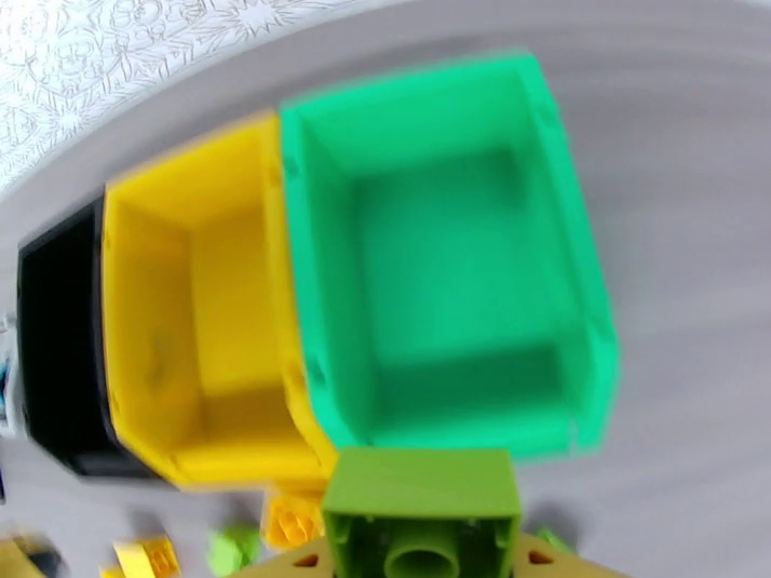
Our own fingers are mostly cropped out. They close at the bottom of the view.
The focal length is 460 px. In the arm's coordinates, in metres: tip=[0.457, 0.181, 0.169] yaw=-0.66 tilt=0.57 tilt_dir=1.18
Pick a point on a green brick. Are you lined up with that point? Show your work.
Green brick: at (422, 507)
Spot straight below the gripper: (440, 558)
Error right in the picture: about 0.002 m
Error up in the picture: about 0.022 m
Picture right, in the arm's axes = (cos(yaw), sin(yaw)) = (cos(-0.66), sin(-0.66)) = (0.790, -0.613)
Picture up, in the arm's axes = (-sin(yaw), cos(yaw)) = (0.613, 0.790)
Move = error right * picture right + error up * picture up = 0.002 * (0.790, -0.613) + 0.022 * (0.613, 0.790) = (0.015, 0.016) m
Goal = tip + move = (0.457, 0.181) + (0.015, 0.016) = (0.472, 0.197) m
Length of the move = sqrt(0.015^2 + 0.016^2) = 0.022 m
Lined up (within 0.02 m)? 0.022 >= 0.02, so no
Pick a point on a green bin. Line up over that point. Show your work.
Green bin: at (444, 269)
Spot straight below the gripper: (440, 558)
Error right in the picture: about -0.020 m
Error up in the picture: about 0.094 m
Picture right, in the arm's axes = (cos(yaw), sin(yaw)) = (cos(-0.66), sin(-0.66)) = (0.790, -0.613)
Picture up, in the arm's axes = (-sin(yaw), cos(yaw)) = (0.613, 0.790)
Move = error right * picture right + error up * picture up = -0.020 * (0.790, -0.613) + 0.094 * (0.613, 0.790) = (0.042, 0.087) m
Goal = tip + move = (0.457, 0.181) + (0.042, 0.087) = (0.499, 0.268) m
Length of the move = sqrt(0.042^2 + 0.087^2) = 0.097 m
Already lined up (within 0.02 m)? 0.097 >= 0.02, so no
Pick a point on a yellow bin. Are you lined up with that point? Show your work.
Yellow bin: at (195, 324)
Spot straight below the gripper: (440, 558)
Error right in the picture: about -0.178 m
Error up in the picture: about 0.067 m
Picture right, in the arm's axes = (cos(yaw), sin(yaw)) = (cos(-0.66), sin(-0.66)) = (0.790, -0.613)
Picture up, in the arm's axes = (-sin(yaw), cos(yaw)) = (0.613, 0.790)
Move = error right * picture right + error up * picture up = -0.178 * (0.790, -0.613) + 0.067 * (0.613, 0.790) = (-0.100, 0.162) m
Goal = tip + move = (0.457, 0.181) + (-0.100, 0.162) = (0.357, 0.343) m
Length of the move = sqrt((-0.100)^2 + 0.162^2) = 0.190 m
Lined up (within 0.02 m)? 0.190 >= 0.02, so no
